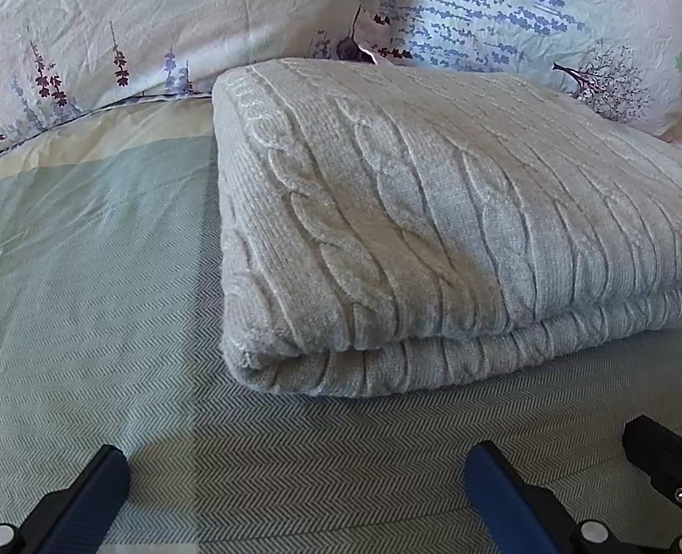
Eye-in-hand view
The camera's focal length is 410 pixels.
Q: depth from camera for the spot at (x=322, y=42)
Give it in mm.
A: It's about 275 mm away.
Q: The bedspread at (x=39, y=317) vs the spot at (x=318, y=219), which is nearer the lens?
A: Going with the spot at (x=318, y=219).
Q: Report the depth value at the spot at (x=100, y=23). Give it in mm.
A: Estimated at 196 mm.
